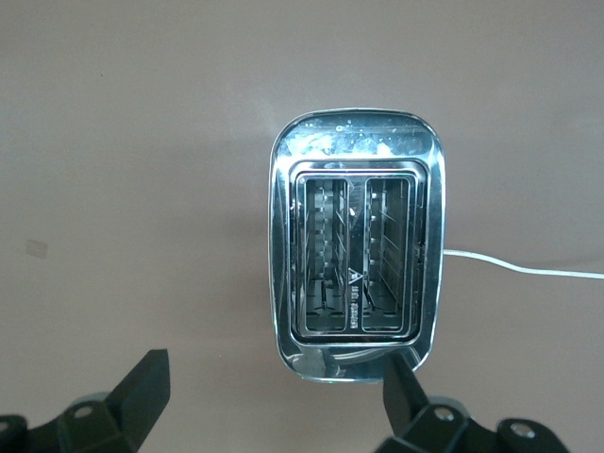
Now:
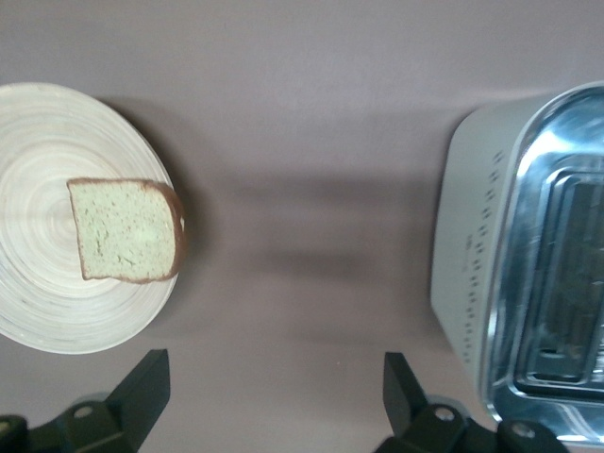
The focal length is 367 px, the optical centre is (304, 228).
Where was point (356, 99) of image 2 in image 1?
[211, 130]
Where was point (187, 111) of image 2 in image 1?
[74, 144]
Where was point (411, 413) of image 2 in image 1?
on the gripper
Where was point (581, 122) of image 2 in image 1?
[303, 137]
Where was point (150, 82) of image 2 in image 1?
[42, 120]
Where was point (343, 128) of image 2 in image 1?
[203, 153]
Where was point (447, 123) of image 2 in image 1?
hidden
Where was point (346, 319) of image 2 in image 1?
[222, 315]
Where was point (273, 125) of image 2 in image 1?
[146, 152]
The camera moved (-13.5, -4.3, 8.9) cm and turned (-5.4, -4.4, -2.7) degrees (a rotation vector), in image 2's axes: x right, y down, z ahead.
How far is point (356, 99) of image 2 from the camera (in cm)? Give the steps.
In image 1: (211, 130)
Lens distortion: small
Corrected for the turn = (211, 130) rotated by (5.4, 4.4, 2.7) degrees = (244, 90)
Parallax in x = 244 - 356 = -112 px
Pixels from centre = 244 - 304 = -60 px
Depth = (focal length × move right - pixels from centre × move ahead) / parallax = (367 × (-13.5) - (-60) × 8.9) / (-112) = (-4954.5 - (-534)) / (-112) = -4420.5 / (-112) = 39.5 cm
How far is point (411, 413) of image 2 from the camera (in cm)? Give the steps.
In image 1: it moves with the camera, so can't triangulate
Depth ≈ 11.3 cm
